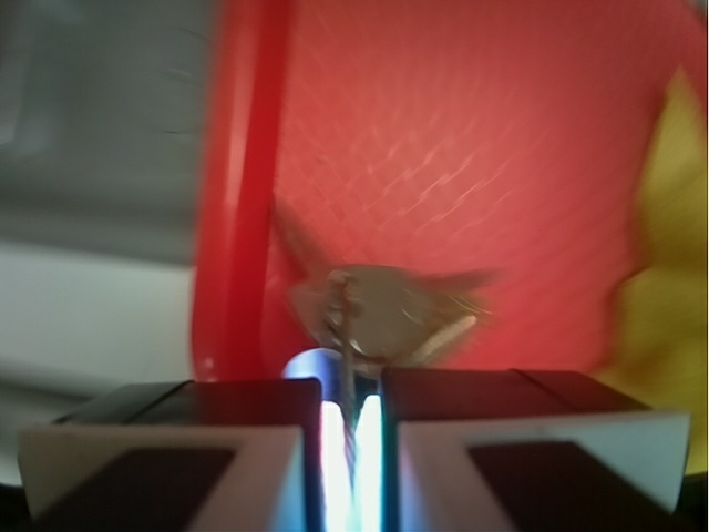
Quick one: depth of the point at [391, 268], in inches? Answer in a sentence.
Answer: The distance between the lens and the point at [391, 268] is 5.5 in.
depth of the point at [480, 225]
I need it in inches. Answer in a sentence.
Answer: Judging by eye, the point at [480, 225] is 5.4 in from the camera.
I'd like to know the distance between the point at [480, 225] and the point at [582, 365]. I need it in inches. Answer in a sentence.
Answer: The real-world distance between the point at [480, 225] and the point at [582, 365] is approximately 2.7 in.
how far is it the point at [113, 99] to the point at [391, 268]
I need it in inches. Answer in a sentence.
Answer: distance from the point at [113, 99] to the point at [391, 268] is roughly 5.1 in
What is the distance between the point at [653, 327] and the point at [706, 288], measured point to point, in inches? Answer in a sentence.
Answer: Measured in 3D, the distance from the point at [653, 327] to the point at [706, 288] is 0.8 in.
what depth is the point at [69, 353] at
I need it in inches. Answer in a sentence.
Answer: From the viewpoint of this photo, the point at [69, 353] is 5.8 in away.
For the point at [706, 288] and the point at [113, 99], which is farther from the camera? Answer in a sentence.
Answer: Between the point at [113, 99] and the point at [706, 288], the one that lies farther from the camera is the point at [113, 99].
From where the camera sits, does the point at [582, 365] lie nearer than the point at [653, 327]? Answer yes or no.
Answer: No
